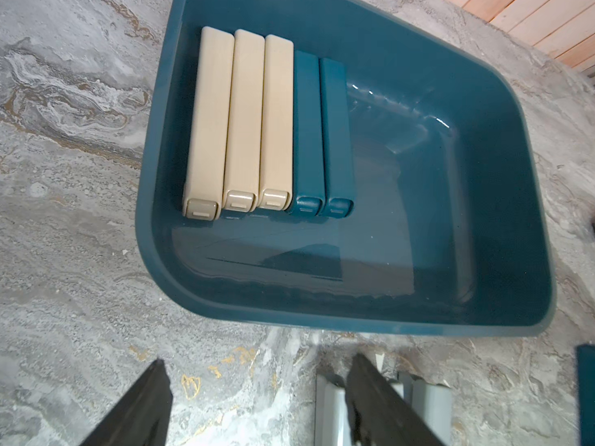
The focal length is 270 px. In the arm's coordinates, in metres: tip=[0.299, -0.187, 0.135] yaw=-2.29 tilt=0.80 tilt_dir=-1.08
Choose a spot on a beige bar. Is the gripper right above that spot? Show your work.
Beige bar: pixel (202, 197)
Going straight down, the gripper lands at: (205, 326)
Gap right in the image ≈ -0.012 m
Gap up in the image ≈ 0.082 m
Image right, in the arm's axes = (cos(yaw), sin(yaw)) = (cos(-2.29), sin(-2.29)) = (-0.659, -0.752)
Image up, in the arm's axes = (-sin(yaw), cos(yaw)) = (0.752, -0.659)
Move = gap right × image right + gap up × image up = -0.012 × (-0.659, -0.752) + 0.082 × (0.752, -0.659) = (0.070, -0.045) m
Target = tip + move = (0.299, -0.187) + (0.070, -0.045) = (0.369, -0.232) m
Length of the move = √(0.070² + (-0.045)²) = 0.083 m
Lined up (within 0.02 m)? 0.083 ≥ 0.02, so no
